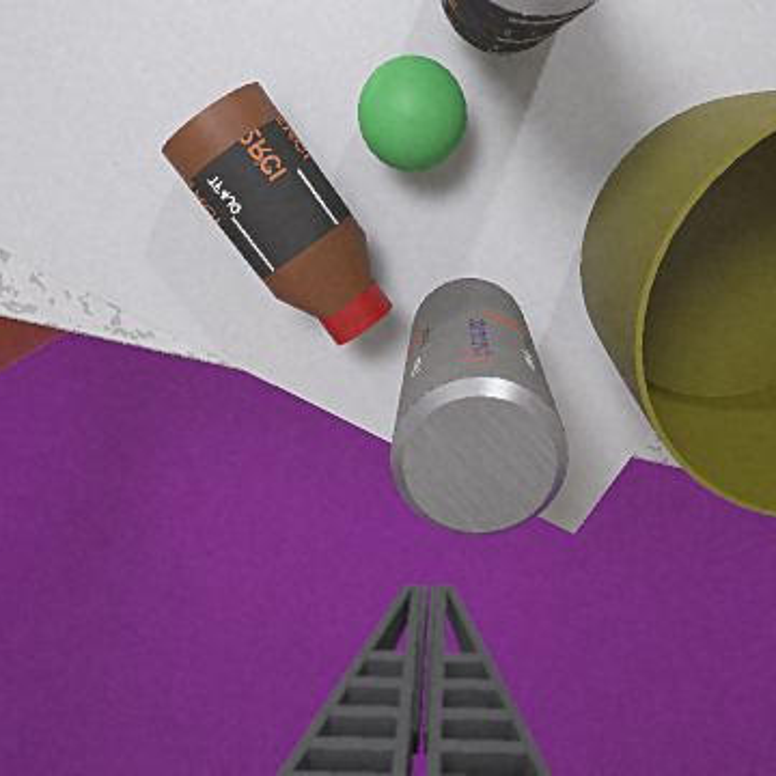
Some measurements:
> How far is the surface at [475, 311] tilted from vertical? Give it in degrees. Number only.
0
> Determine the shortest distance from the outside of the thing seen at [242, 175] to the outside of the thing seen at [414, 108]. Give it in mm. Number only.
21
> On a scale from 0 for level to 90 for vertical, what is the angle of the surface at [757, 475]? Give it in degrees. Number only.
90
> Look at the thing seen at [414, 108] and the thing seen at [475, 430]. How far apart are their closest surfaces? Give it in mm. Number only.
50
